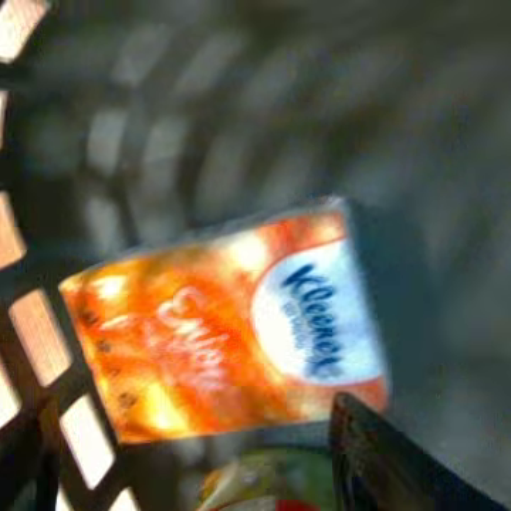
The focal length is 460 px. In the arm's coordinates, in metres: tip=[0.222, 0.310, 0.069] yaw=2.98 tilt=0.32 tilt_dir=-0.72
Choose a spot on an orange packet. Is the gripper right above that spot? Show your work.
Orange packet: at (276, 312)
Where the gripper would land: (220, 364)
Gap right in the picture ~ 0.014 m
Gap up in the picture ~ 0.015 m
Picture right, in the arm's axes = (cos(yaw), sin(yaw)) = (cos(2.98), sin(2.98)) = (-0.987, 0.161)
Picture up, in the arm's axes = (-sin(yaw), cos(yaw)) = (-0.161, -0.987)
Move = gap right * picture right + gap up * picture up = 0.014 * (-0.987, 0.161) + 0.015 * (-0.161, -0.987) = (-0.016, -0.013) m
Target = tip + move = (0.222, 0.310) + (-0.016, -0.013) = (0.206, 0.297) m
Distance to move = sqrt((-0.016)**2 + (-0.013)**2) = 0.021 m
Lined up (within 0.02 m)? 0.021 >= 0.02, so no
